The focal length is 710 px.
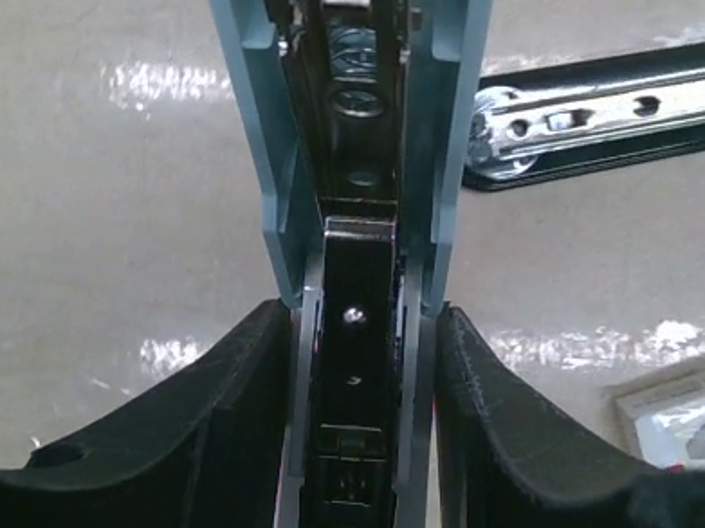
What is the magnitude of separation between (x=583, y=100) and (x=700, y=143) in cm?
5.0

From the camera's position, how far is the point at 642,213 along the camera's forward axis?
0.729ft

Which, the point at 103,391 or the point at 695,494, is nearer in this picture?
the point at 695,494

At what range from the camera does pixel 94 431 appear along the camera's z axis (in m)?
0.085

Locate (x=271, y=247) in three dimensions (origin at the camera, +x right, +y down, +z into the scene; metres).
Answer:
(-0.012, -0.003, 0.110)

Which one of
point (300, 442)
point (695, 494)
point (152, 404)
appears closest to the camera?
point (695, 494)

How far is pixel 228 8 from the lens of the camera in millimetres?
69

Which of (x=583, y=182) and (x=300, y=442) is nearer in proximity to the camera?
(x=300, y=442)

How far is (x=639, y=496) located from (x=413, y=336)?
87 mm

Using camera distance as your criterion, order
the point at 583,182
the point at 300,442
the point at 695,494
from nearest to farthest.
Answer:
1. the point at 695,494
2. the point at 300,442
3. the point at 583,182

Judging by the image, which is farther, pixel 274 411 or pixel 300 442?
pixel 300 442

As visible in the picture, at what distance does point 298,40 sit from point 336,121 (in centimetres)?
1.4

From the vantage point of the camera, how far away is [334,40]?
0.240ft

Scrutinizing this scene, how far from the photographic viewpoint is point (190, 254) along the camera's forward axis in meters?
0.233

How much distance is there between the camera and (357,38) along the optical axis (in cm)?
7.3

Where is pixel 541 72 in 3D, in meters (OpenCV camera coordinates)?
(0.059, -0.059, 0.210)

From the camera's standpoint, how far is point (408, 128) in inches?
3.44

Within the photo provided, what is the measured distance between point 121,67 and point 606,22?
0.157m

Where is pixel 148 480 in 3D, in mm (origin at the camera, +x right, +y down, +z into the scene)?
(-18, 19, 64)

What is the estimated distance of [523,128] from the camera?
0.198m

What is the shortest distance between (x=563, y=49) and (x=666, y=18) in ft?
0.114

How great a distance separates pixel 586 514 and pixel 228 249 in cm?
20.7

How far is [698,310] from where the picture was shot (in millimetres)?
225
